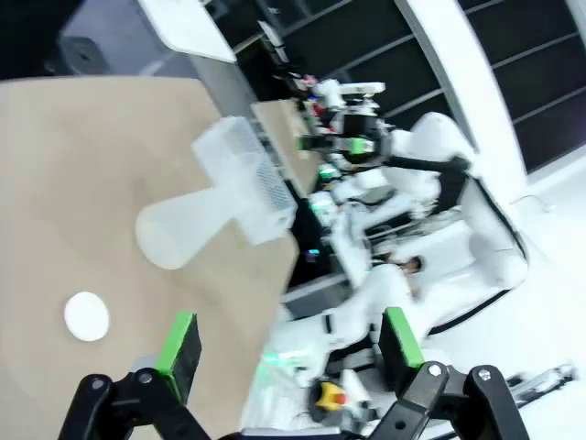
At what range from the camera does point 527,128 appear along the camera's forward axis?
3.809 metres

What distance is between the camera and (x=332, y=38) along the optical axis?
12.943 feet

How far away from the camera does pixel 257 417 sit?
2.297 ft

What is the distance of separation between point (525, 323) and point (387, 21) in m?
3.956

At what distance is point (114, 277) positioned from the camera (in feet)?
1.208

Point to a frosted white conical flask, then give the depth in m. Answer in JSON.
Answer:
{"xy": [183, 225], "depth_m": 0.456}

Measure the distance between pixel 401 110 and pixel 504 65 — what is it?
169.2cm

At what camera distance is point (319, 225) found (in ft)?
6.588

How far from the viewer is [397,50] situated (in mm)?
3846

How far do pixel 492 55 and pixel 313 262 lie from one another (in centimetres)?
368.3

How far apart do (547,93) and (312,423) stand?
5182 millimetres

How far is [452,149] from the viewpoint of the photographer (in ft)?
1.910

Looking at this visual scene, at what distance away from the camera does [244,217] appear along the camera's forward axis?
728mm

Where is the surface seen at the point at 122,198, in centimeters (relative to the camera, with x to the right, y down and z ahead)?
(-24.4, -3.9, 43.5)

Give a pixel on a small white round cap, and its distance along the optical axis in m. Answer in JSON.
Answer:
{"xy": [87, 316], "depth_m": 0.300}

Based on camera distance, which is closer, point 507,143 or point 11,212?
point 11,212

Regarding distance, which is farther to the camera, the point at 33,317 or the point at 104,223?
the point at 104,223

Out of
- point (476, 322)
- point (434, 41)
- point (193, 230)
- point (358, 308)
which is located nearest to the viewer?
point (193, 230)

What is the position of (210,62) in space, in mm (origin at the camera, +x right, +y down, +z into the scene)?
(-981, -1964, 3597)
